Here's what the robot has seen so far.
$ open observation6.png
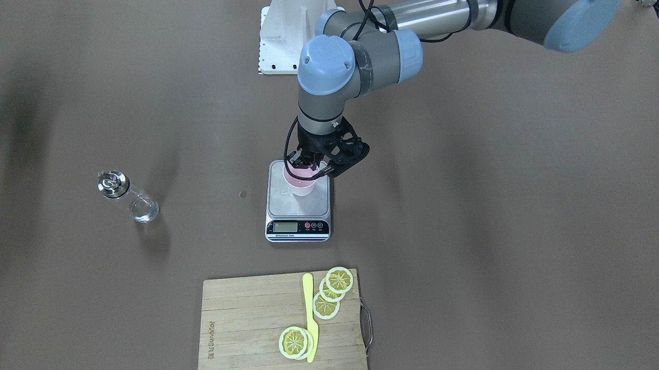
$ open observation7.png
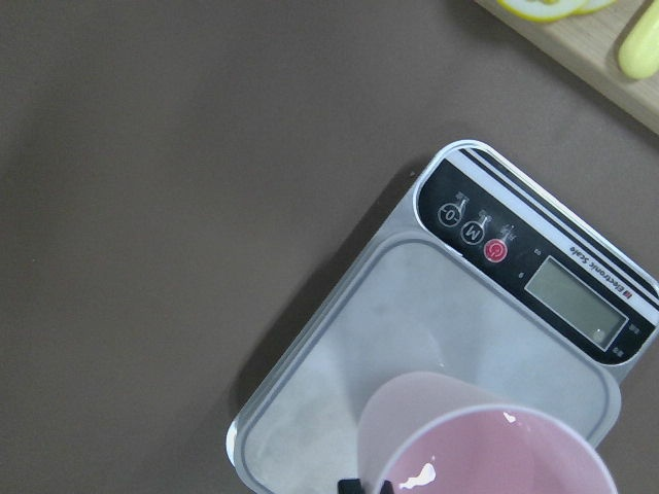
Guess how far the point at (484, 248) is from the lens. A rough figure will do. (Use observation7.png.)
Approximately 24 cm
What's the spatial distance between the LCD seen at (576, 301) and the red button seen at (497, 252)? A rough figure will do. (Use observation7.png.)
Approximately 5 cm
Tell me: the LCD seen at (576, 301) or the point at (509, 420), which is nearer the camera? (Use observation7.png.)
The point at (509, 420)
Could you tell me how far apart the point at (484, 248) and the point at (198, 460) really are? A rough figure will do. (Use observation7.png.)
Approximately 19 cm
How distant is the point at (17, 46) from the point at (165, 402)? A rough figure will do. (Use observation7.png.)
Approximately 20 cm
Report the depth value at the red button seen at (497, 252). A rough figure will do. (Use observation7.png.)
Approximately 24 cm
